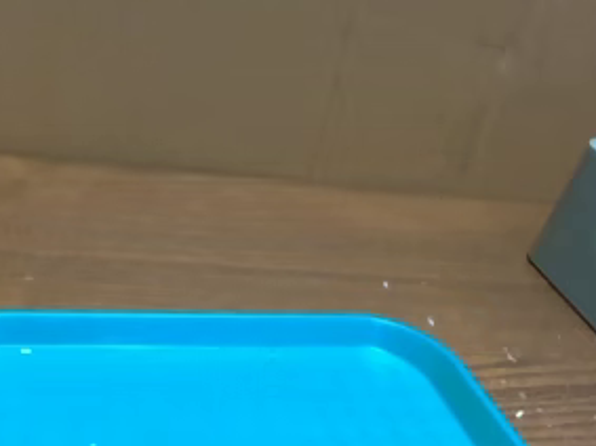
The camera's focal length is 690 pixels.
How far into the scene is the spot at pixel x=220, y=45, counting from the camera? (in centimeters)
57.3 cm
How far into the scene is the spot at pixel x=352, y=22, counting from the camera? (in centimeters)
59.2 cm
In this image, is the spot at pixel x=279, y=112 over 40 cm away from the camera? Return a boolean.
true
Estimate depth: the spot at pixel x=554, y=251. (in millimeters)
568 mm
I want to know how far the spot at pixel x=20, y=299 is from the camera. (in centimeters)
39.5 cm
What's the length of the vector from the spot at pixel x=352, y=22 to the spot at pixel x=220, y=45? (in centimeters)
11.1 cm
